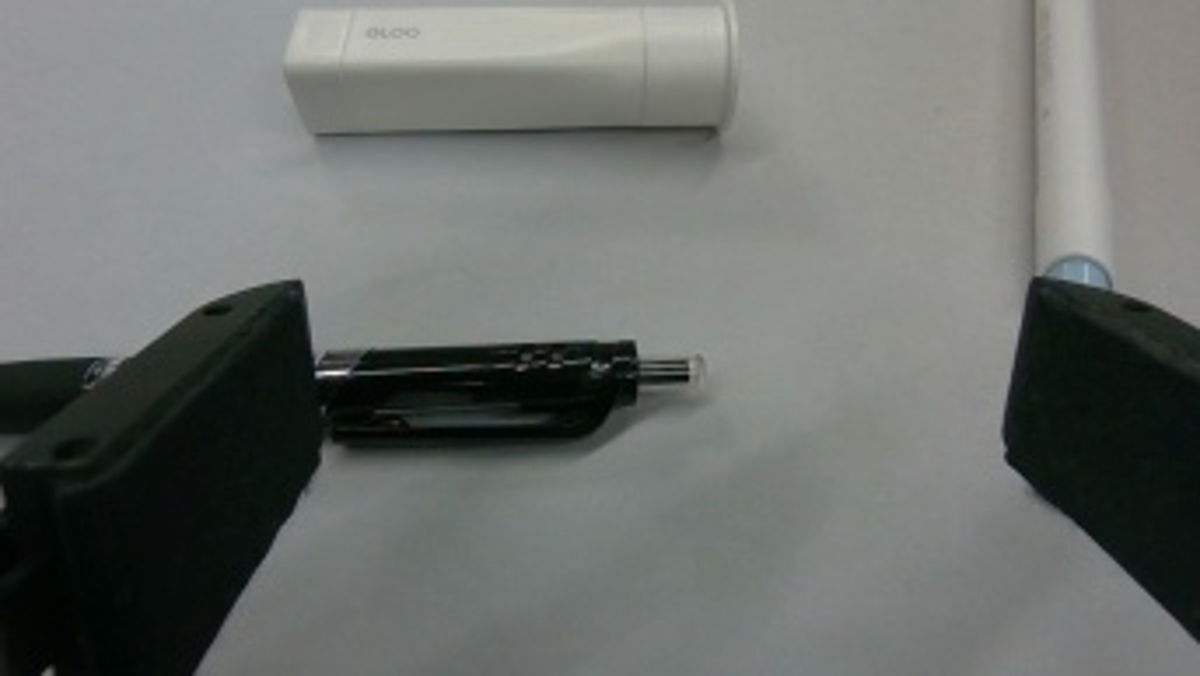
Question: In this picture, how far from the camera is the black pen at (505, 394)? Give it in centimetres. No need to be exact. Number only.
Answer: 12

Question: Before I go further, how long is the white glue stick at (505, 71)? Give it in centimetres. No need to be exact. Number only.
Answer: 9

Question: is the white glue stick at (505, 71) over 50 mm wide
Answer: No

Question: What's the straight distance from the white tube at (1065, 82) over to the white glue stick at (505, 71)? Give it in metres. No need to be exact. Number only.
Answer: 0.13

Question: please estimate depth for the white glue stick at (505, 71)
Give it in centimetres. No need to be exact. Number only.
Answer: 15

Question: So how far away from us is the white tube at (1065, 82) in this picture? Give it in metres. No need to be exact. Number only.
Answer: 0.17

